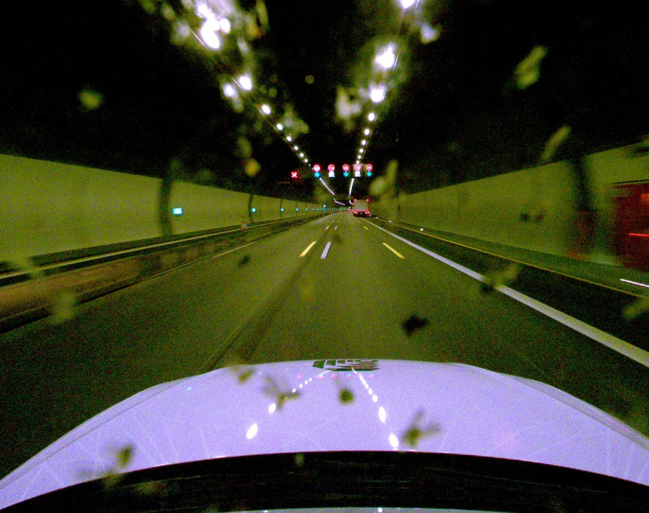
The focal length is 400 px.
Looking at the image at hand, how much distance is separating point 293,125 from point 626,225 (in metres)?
23.7

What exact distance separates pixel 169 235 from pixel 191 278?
13461 mm

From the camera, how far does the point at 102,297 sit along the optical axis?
284 inches

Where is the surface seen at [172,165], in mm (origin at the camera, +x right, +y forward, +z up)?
(-8043, 21256, 4818)

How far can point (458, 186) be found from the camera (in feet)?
77.6

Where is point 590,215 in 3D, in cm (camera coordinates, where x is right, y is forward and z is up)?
(754, 1098, 113)

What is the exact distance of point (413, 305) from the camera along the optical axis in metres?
6.48

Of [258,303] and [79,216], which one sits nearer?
[258,303]

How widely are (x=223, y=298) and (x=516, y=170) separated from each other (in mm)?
13032

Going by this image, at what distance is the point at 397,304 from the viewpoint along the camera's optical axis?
6.53 metres

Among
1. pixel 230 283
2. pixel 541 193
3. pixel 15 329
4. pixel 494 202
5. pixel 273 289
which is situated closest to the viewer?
pixel 15 329

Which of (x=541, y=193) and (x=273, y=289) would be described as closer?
(x=273, y=289)

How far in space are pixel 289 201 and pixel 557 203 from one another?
5852 centimetres

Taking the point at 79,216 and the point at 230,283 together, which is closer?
the point at 230,283

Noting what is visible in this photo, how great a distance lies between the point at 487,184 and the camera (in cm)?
1889

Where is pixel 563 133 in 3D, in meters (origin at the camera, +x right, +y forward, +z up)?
(7.01, 11.15, 3.54)

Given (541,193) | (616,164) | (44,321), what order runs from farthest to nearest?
(541,193), (616,164), (44,321)

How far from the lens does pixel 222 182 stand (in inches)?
1202

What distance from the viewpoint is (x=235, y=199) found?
35.8m

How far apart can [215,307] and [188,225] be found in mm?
19886

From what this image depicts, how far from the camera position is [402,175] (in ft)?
127

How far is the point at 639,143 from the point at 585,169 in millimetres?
2257

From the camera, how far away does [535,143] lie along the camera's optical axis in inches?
517
